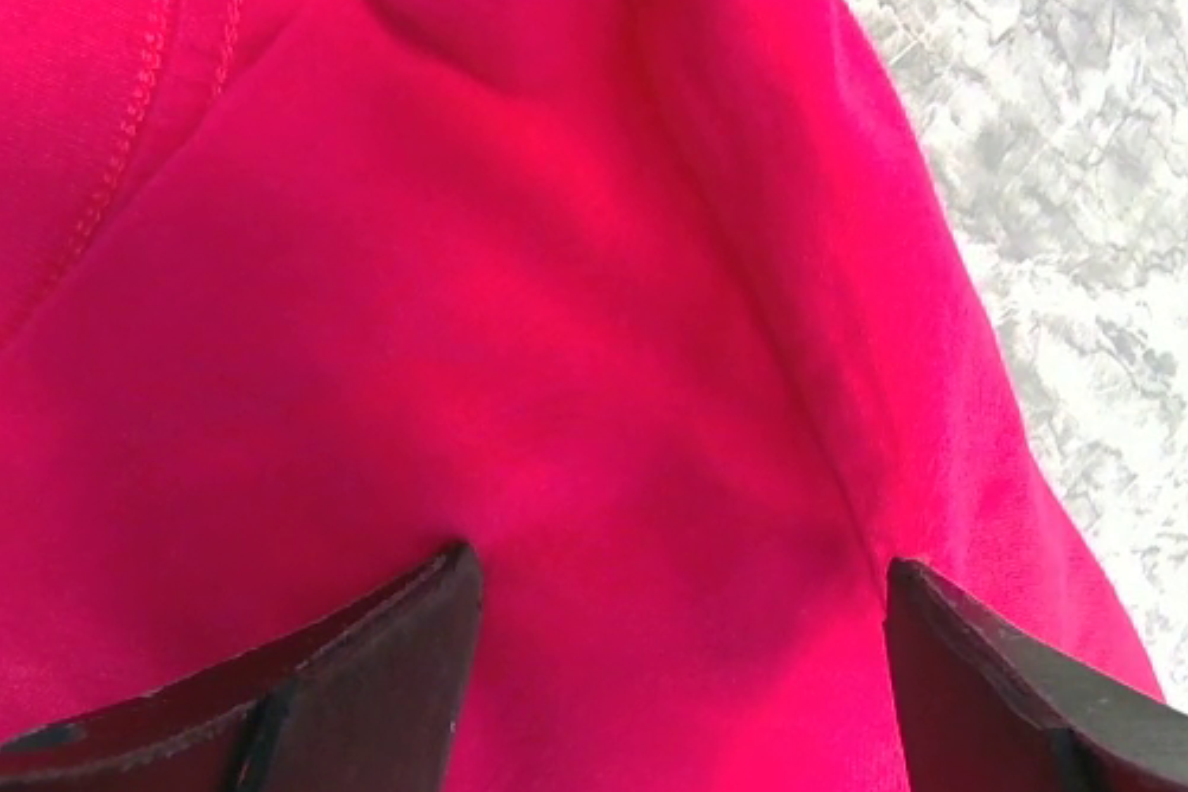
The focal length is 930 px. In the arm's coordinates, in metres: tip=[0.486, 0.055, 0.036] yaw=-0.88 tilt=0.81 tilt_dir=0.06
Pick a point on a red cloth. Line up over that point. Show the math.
Red cloth: at (503, 219)
Where the gripper would land: (643, 552)
Gap right in the image: about -0.021 m
Gap up in the image: about 0.055 m
Image right, in the arm's axes = (cos(yaw), sin(yaw)) = (cos(-0.88), sin(-0.88)) = (0.637, -0.771)
Image up, in the arm's axes = (-sin(yaw), cos(yaw)) = (0.771, 0.637)
Move = gap right * image right + gap up * image up = -0.021 * (0.637, -0.771) + 0.055 * (0.771, 0.637) = (0.029, 0.051) m
Target = tip + move = (0.486, 0.055) + (0.029, 0.051) = (0.515, 0.106) m
Distance to move = sqrt(0.029^2 + 0.051^2) = 0.059 m
Already lined up (within 0.02 m)? 0.059 >= 0.02, so no
